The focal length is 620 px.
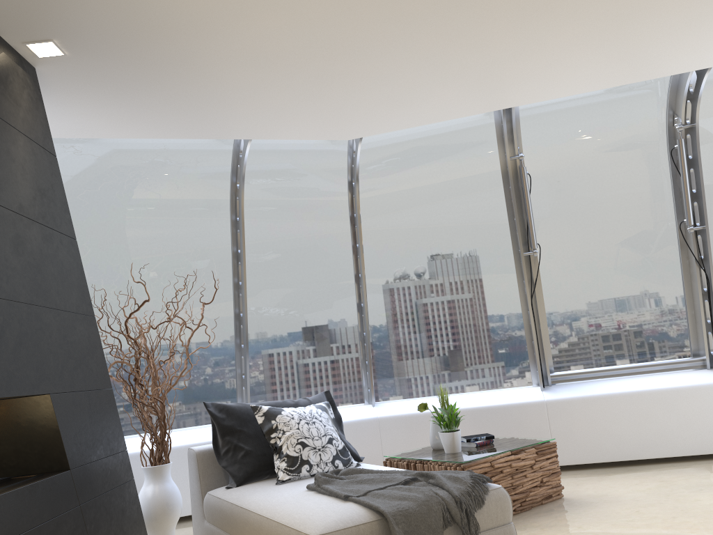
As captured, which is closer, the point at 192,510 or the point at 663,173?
the point at 192,510

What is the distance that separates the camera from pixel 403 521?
2.82 m

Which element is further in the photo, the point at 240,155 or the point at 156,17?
the point at 240,155

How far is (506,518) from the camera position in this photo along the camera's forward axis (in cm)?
319

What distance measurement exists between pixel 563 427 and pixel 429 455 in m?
1.63

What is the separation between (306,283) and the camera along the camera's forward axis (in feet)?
19.9

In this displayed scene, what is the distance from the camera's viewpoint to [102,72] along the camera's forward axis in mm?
3466

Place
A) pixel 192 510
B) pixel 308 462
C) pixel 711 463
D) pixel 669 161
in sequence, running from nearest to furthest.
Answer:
pixel 308 462 → pixel 192 510 → pixel 711 463 → pixel 669 161

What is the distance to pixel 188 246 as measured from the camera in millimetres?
5643

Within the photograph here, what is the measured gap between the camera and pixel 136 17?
3.00m

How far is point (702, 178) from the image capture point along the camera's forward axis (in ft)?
17.1

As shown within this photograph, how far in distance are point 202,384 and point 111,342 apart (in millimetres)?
917

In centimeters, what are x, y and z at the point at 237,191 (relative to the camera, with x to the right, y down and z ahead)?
(-108, -69, 561)

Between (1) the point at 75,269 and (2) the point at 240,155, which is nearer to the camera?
(1) the point at 75,269

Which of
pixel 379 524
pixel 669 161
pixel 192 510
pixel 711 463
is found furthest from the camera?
pixel 669 161

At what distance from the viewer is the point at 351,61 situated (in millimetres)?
3680

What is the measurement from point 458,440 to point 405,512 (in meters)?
1.71

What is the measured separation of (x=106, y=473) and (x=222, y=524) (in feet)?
2.49

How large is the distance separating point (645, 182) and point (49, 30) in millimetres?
4879

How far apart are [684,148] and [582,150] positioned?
0.82 meters

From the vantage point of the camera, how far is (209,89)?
3820 millimetres

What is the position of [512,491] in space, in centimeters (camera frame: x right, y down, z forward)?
(107, 153, 422)

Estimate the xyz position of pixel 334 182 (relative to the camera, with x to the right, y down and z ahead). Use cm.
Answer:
(-21, -83, 599)
